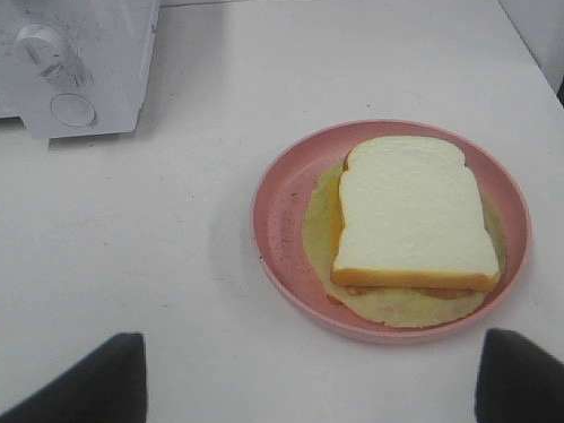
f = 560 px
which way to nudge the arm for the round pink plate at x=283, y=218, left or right Left.
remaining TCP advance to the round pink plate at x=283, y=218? 32 cm.
